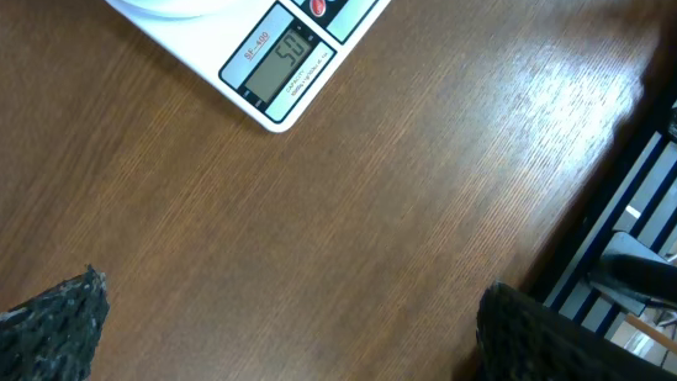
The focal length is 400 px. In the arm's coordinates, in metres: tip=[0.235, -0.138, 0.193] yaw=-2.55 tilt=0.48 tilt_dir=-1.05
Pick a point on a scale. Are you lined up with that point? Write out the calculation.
Scale: pixel (264, 24)
Going straight down, the gripper lands at: (287, 211)
Gap right in the image ≈ -0.017 m
Gap up in the image ≈ 0.132 m
Image right, in the arm's axes = (cos(yaw), sin(yaw)) = (cos(-2.55), sin(-2.55)) = (-0.830, -0.558)
Image up, in the arm's axes = (-sin(yaw), cos(yaw)) = (0.558, -0.830)
Move = gap right × image right + gap up × image up = -0.017 × (-0.830, -0.558) + 0.132 × (0.558, -0.830) = (0.088, -0.100) m
New position = tip + move = (0.235, -0.138) + (0.088, -0.100) = (0.323, -0.238) m
Length of the move = √(0.088² + (-0.100)²) = 0.133 m
Lined up (within 0.02 m)? 0.133 ≥ 0.02, so no
